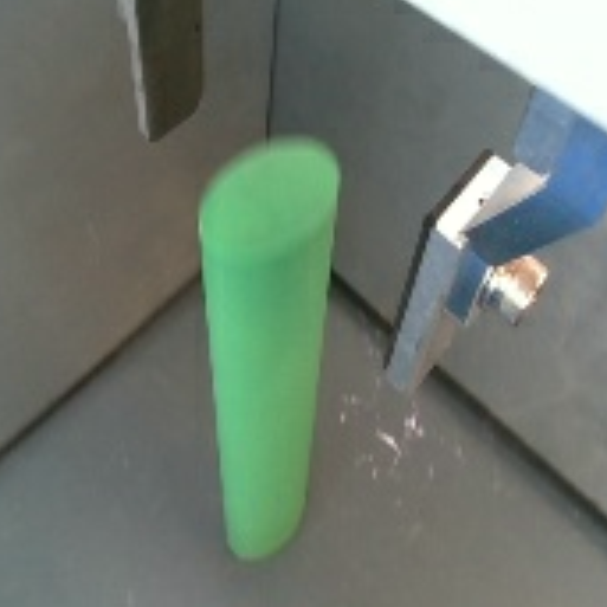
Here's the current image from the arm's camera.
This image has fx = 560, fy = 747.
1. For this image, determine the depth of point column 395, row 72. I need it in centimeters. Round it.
33
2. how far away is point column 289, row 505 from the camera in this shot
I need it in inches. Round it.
9
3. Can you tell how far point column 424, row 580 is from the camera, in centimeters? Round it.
26
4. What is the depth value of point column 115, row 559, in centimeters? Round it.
25
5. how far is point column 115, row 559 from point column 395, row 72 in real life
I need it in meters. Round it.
0.25
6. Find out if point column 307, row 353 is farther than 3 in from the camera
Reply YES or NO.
YES.
